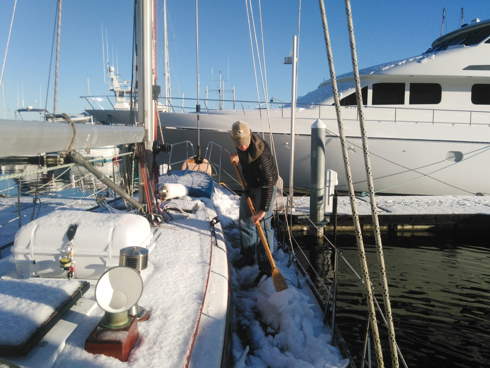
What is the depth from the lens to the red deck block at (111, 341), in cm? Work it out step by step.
Edge pixels: (85, 340), (136, 340)
True size parallel to the image plane ≈ 22.2 cm
Apparent size = 136 - 85 = 51 px
Focal length ≈ 350 px
Distance from the camera = focal length × true size / apparent size = 350 × 22.2 / 51 = 152.4 cm
